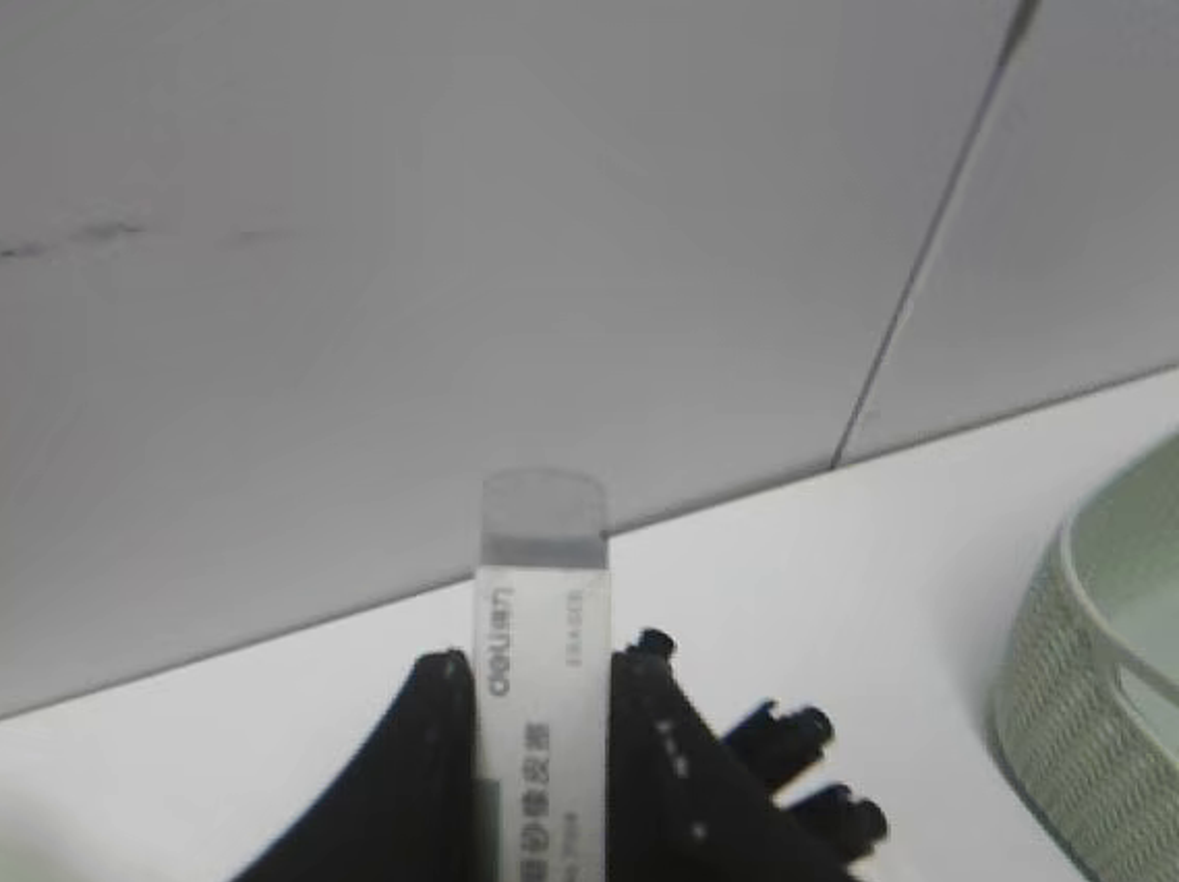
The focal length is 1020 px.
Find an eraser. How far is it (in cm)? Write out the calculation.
Position in the image: (541, 725)
Edge pixels: (475, 730), (606, 730)
Size in the image = 606 − 475 = 131 px
Actual size ≈ 1.3 cm
Distance = focal length × actual size / size in the image = 1020 × 1.3 / 131 = 10.1 cm
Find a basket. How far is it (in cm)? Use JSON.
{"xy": [1097, 707], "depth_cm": 26.2}
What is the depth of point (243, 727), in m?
0.313
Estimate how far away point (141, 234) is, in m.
0.218
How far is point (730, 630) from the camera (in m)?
0.345
